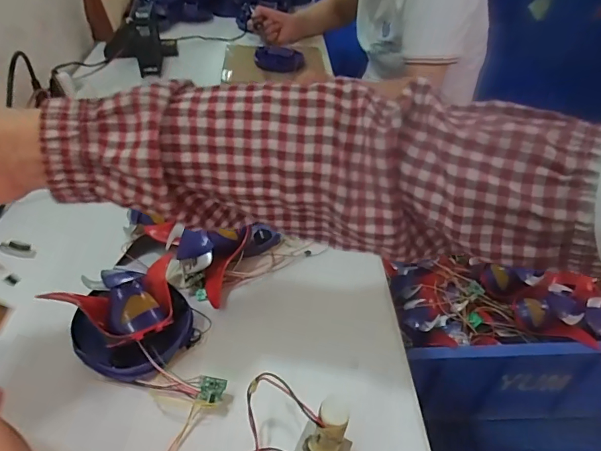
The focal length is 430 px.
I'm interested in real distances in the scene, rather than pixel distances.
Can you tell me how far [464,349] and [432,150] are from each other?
1.438 ft

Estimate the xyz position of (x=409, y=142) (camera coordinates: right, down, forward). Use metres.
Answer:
(0.066, -0.050, 0.261)

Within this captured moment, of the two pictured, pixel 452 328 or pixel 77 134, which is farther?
pixel 452 328

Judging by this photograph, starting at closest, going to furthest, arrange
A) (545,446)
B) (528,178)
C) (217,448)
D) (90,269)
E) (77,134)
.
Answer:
(528,178) < (77,134) < (217,448) < (90,269) < (545,446)

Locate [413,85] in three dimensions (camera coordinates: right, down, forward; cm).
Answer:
(7.0, -8.6, 26.6)

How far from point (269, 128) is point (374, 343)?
0.28m

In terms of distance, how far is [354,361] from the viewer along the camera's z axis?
437 mm

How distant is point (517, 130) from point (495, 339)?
0.48 metres

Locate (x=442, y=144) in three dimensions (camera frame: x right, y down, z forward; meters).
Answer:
(0.079, -0.045, 0.240)

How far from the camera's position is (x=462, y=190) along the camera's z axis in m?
0.24

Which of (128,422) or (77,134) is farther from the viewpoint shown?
(128,422)

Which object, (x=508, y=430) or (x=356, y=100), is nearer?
(x=356, y=100)

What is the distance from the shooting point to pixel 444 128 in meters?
0.24

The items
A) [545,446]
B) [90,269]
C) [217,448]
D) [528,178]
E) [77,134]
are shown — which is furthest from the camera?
[545,446]

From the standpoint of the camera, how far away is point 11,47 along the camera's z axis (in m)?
0.69

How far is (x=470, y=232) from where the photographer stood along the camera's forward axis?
24.8cm

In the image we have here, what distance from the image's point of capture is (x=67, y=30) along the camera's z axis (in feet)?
2.90

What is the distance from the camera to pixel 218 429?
38.2 centimetres

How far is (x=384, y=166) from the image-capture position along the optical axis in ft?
0.84

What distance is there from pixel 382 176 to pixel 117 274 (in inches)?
10.99

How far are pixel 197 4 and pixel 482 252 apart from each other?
1.12 m

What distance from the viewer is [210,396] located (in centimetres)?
38.1

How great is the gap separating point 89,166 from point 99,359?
0.742 feet
